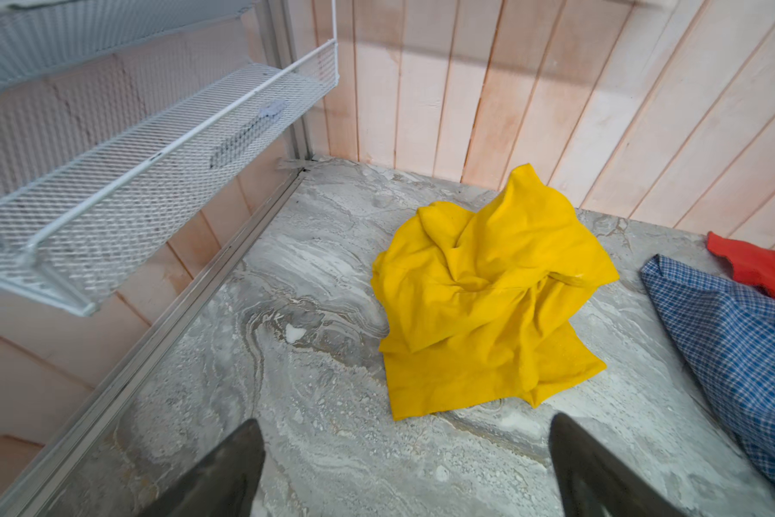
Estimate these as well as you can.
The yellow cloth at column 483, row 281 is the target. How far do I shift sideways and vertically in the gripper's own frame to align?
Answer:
Right: 2.7 inches and down: 1.3 inches.
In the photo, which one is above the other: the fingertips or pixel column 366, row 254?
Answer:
Pixel column 366, row 254.
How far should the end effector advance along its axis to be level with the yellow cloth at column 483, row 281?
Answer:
About 5.9 inches.
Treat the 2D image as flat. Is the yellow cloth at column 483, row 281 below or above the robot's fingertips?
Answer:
Above.
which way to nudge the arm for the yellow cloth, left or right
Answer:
Right.
